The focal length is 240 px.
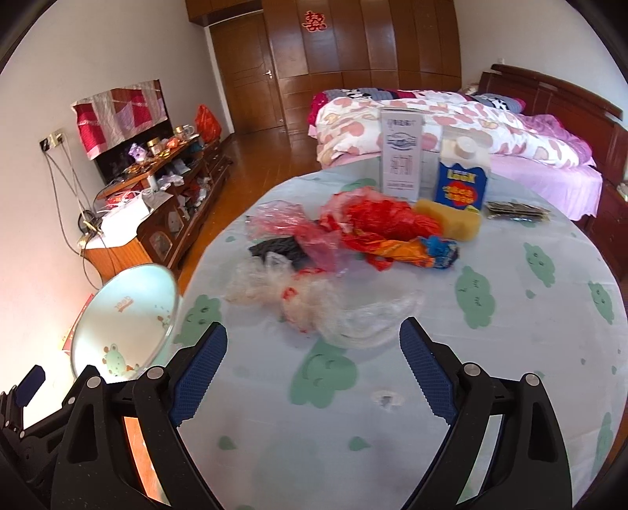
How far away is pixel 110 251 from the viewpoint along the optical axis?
0.904 meters

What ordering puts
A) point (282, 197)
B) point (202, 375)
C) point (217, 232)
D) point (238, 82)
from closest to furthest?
1. point (202, 375)
2. point (282, 197)
3. point (217, 232)
4. point (238, 82)

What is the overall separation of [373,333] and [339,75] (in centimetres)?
340.7

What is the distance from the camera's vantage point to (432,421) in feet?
0.409

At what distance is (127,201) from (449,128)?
4.149 ft

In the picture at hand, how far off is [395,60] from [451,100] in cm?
178.3

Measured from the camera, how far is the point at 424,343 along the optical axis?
0.083 meters

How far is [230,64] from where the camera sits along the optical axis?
2739mm

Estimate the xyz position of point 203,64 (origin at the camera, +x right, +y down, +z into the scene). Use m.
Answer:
(-1.548, -2.781, 2.411)

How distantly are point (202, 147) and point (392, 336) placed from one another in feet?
6.398

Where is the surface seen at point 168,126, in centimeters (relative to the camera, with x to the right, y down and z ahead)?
(-115.3, -106.3, 151.6)

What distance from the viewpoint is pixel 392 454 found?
0.114 m

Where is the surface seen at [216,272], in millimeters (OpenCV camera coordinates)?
(-107, 17, 262)

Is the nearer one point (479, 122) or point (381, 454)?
point (381, 454)

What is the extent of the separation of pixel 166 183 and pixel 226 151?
80.86 inches

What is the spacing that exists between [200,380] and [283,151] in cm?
273.7

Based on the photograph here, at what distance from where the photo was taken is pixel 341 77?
2542 mm

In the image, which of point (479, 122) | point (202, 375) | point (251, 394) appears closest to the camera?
point (202, 375)

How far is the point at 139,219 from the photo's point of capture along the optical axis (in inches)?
34.28

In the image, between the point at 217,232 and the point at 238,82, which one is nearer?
the point at 217,232

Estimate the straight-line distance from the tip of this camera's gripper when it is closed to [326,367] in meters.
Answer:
0.066

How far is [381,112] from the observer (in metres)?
0.247

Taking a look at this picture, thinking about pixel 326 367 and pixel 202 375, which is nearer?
pixel 202 375

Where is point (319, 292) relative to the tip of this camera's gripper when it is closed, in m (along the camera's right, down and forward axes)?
(0.006, -0.010, 0.057)

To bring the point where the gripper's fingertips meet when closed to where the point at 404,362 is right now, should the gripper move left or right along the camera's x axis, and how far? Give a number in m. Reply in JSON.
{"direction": "right", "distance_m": 0.071}

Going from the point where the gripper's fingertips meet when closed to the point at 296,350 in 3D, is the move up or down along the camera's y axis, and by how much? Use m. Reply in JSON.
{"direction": "down", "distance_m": 0.039}

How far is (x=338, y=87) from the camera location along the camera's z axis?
264.8 centimetres
